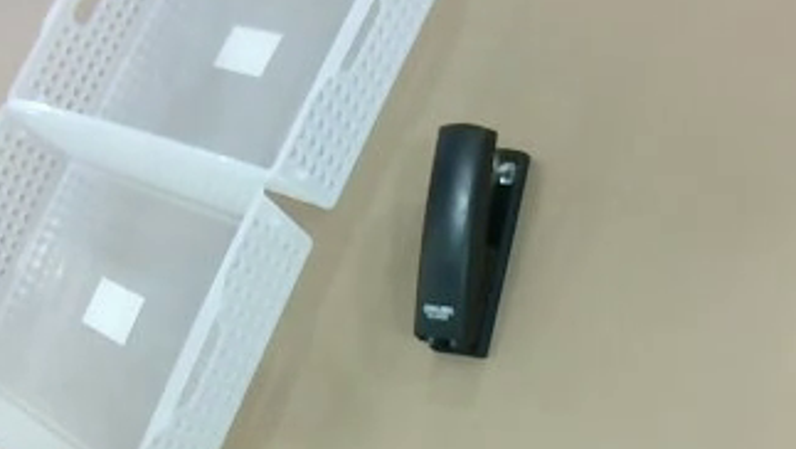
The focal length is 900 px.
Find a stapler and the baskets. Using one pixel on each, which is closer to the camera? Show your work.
Stapler: at (464, 235), depth ≈ 44.7 cm
Baskets: at (30, 371), depth ≈ 62.7 cm
Depths: 44.7 < 62.7
Answer: stapler
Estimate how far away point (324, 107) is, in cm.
49.4
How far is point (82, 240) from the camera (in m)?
0.639
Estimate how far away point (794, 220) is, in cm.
42.3
